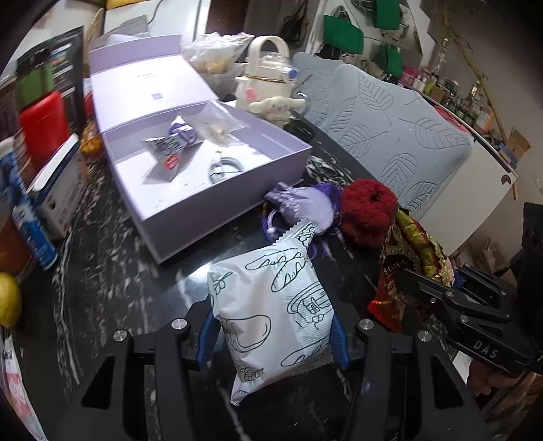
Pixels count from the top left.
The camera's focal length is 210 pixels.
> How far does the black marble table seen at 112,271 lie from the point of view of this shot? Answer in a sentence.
The depth is 15.6 cm.
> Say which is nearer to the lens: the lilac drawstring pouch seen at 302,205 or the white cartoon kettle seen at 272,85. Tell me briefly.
Should be the lilac drawstring pouch.
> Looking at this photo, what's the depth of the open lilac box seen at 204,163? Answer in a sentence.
I'd estimate 28.0 cm.
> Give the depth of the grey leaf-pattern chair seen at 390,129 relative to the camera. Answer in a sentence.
It's roughly 42.2 cm from the lens.
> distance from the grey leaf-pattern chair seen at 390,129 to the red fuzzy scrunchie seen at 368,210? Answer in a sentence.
It comes to 37.3 cm.
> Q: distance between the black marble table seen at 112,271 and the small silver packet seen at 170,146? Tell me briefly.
Best guess: 17.0 cm.
